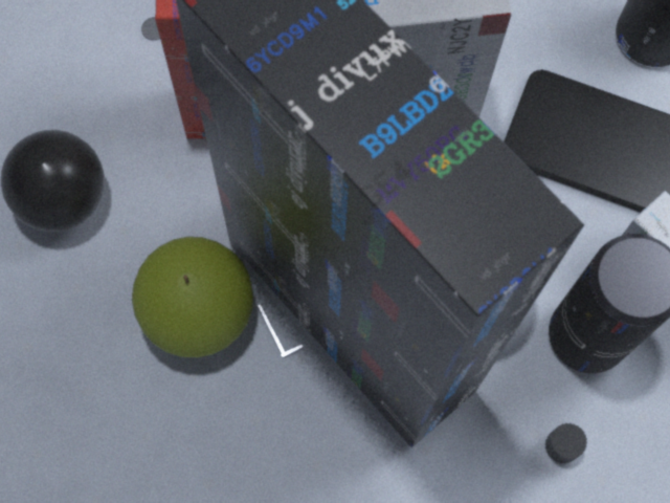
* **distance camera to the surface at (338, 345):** 735 mm.
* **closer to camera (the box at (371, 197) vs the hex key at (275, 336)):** The box.
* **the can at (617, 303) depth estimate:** 663 mm.
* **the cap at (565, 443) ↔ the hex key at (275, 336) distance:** 195 mm.
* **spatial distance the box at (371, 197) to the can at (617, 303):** 246 mm.
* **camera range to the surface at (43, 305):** 796 mm.
